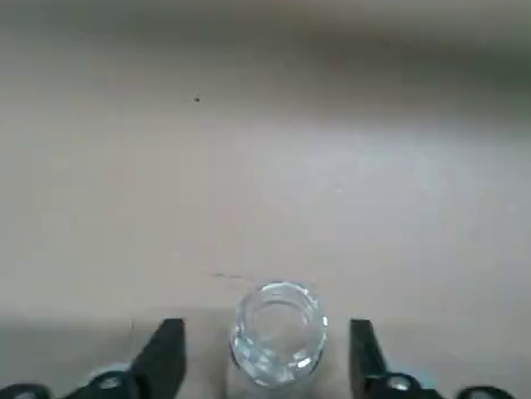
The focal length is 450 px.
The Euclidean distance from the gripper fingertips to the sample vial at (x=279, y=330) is 0.009 metres.
